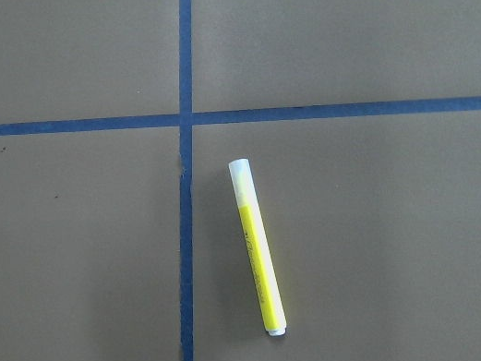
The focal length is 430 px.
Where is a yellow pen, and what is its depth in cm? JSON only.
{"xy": [264, 276], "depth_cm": 31.5}
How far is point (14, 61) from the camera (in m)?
0.375
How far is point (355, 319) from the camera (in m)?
0.314
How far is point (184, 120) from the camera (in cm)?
34.7
